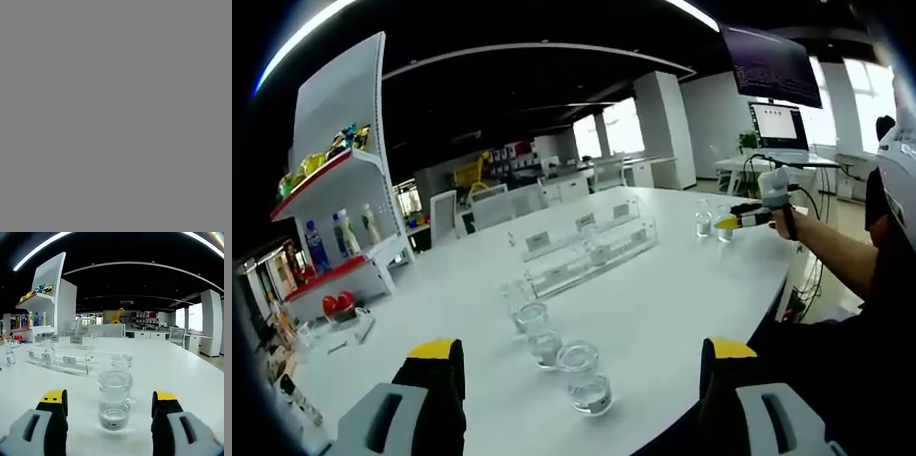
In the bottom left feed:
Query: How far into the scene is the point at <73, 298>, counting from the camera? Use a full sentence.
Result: In camera coordinates, the point at <73, 298> has a depth of 326.2 centimeters.
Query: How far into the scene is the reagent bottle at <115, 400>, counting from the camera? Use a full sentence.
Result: In camera coordinates, the reagent bottle at <115, 400> has a depth of 9.5 centimeters.
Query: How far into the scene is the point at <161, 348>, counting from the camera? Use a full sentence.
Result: In camera coordinates, the point at <161, 348> has a depth of 63.2 centimeters.
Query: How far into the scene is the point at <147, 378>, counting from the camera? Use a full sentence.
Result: In camera coordinates, the point at <147, 378> has a depth of 25.8 centimeters.
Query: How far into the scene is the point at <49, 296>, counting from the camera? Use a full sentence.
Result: In camera coordinates, the point at <49, 296> has a depth of 91.0 centimeters.
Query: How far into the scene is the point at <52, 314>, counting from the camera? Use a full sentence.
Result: In camera coordinates, the point at <52, 314> has a depth of 102.9 centimeters.
